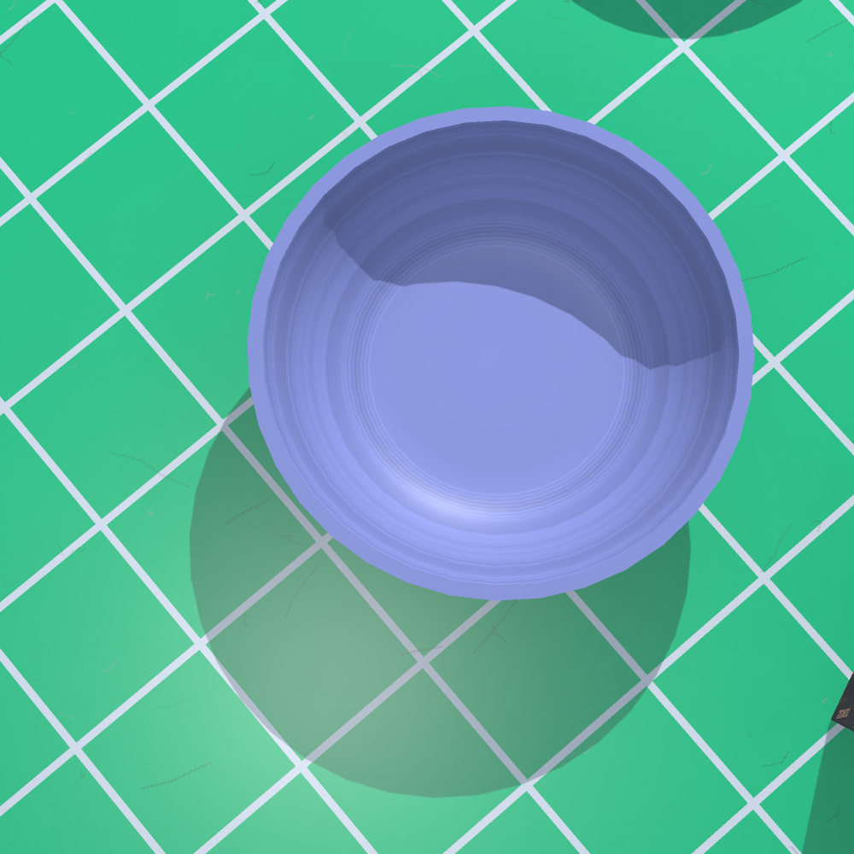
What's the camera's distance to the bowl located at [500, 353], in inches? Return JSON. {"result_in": 15.6}
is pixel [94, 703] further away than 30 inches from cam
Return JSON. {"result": false}
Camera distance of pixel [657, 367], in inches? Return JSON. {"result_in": 15.4}
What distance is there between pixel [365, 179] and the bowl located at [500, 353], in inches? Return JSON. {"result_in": 1.8}
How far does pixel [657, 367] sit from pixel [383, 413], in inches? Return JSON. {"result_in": 2.2}
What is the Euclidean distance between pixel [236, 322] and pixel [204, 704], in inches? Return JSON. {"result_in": 3.1}
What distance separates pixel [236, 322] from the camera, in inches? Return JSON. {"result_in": 15.8}
